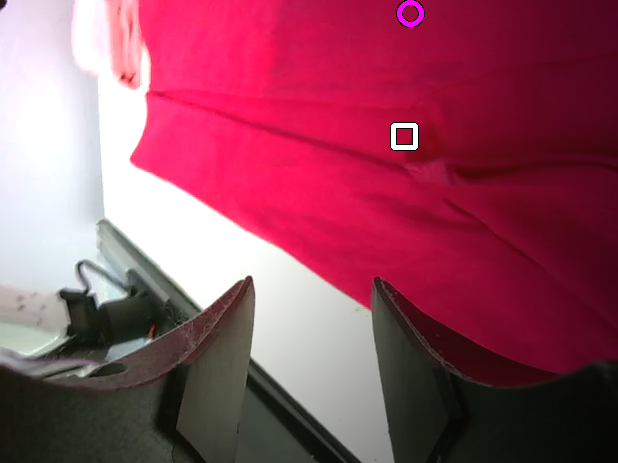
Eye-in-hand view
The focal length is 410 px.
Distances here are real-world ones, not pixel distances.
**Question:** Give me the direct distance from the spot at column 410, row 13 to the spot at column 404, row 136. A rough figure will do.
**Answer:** about 62 mm

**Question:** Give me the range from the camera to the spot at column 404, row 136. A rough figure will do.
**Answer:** about 224 mm

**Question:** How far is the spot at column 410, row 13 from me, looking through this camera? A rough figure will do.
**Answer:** about 209 mm

